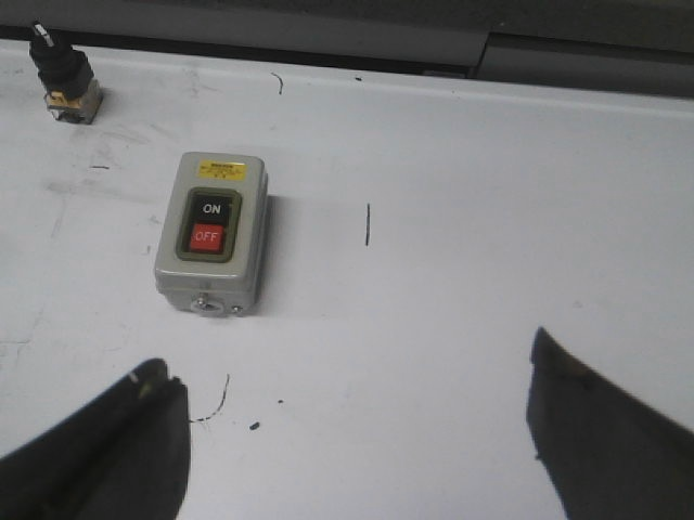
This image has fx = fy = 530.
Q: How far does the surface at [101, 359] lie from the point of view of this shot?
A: The surface at [101, 359] is at a depth of 33.2 centimeters.
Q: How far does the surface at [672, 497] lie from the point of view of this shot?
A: The surface at [672, 497] is at a depth of 6.7 centimeters.
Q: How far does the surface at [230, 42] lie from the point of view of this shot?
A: The surface at [230, 42] is at a depth of 47.6 centimeters.
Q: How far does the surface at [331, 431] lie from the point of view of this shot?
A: The surface at [331, 431] is at a depth of 31.9 centimeters.
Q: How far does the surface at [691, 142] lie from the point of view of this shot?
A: The surface at [691, 142] is at a depth of 46.4 centimeters.
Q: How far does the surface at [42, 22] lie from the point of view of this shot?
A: The surface at [42, 22] is at a depth of 46.5 centimeters.
